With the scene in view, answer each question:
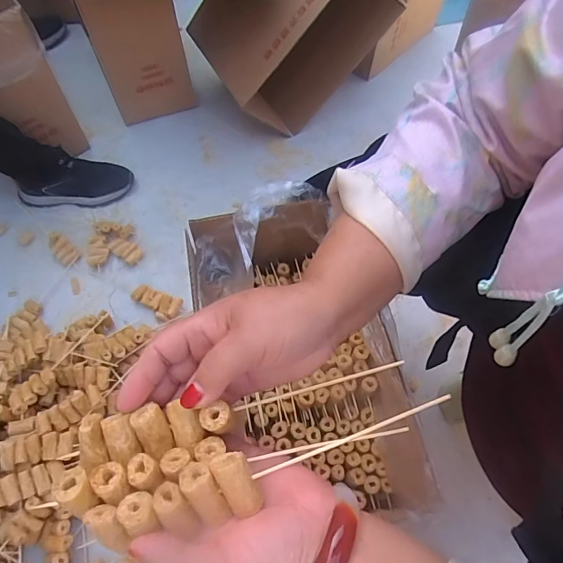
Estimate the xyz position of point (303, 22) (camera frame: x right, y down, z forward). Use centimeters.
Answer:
(4.3, -50.3, 81.5)

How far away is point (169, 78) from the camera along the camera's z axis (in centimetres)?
99.6

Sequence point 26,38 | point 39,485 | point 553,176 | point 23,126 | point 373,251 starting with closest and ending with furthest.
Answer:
point 553,176
point 373,251
point 39,485
point 26,38
point 23,126

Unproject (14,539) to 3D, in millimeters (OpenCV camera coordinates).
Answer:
(-358, 346, 564)

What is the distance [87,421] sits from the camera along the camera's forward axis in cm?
26.5

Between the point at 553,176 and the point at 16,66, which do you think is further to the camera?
the point at 16,66

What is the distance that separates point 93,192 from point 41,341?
14.95 inches

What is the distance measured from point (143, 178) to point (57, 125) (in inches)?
8.32

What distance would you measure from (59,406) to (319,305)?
544 mm

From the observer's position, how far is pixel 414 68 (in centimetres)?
119.9

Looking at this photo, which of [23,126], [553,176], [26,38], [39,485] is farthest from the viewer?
[23,126]

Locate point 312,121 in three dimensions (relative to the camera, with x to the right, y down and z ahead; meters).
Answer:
(0.078, -0.401, 1.052)

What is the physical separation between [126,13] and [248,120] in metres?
0.369

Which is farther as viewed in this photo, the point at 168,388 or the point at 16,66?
the point at 16,66

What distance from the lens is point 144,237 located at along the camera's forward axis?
2.935 ft

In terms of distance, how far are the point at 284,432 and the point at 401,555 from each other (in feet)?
0.972

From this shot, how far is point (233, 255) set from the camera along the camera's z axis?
534mm

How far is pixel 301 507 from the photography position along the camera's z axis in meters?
0.249

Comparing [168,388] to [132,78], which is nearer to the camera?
[168,388]

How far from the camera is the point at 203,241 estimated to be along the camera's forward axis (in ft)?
1.754

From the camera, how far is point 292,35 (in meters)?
0.830

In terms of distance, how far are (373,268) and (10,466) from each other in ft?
2.005

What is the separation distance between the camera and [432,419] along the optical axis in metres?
0.700
